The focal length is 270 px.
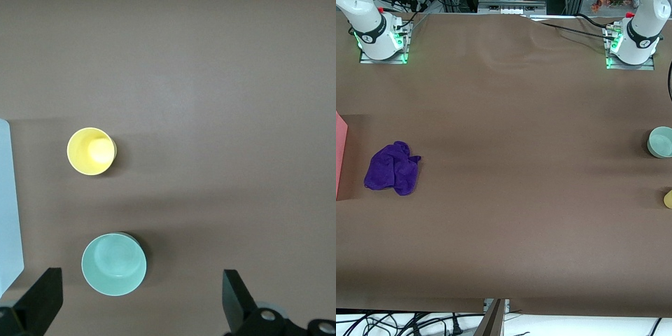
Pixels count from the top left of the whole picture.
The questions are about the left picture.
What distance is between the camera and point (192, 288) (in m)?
0.547

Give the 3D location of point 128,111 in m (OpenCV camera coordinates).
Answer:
(-0.074, -0.106, 0.504)

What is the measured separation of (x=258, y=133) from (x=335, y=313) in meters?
0.405

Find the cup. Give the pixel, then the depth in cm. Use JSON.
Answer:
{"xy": [91, 150], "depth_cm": 50.5}

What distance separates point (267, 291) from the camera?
55.0cm

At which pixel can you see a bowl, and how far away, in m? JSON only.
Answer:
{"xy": [114, 265], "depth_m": 0.533}

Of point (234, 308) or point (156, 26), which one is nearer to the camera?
point (234, 308)

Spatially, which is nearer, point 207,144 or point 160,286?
point 207,144

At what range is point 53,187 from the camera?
1.705 feet

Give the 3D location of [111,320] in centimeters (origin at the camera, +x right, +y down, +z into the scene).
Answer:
(-11.7, 31.7, 55.4)

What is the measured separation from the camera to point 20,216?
0.525m

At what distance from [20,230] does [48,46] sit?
35.7cm

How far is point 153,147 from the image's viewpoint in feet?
1.684

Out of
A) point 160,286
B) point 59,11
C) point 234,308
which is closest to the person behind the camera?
point 234,308

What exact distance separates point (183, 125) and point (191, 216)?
6.93 inches

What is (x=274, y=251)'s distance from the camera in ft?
1.774

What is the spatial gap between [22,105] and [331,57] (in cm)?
57.5

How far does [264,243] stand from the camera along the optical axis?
53.8cm

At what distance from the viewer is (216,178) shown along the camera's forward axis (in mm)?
522
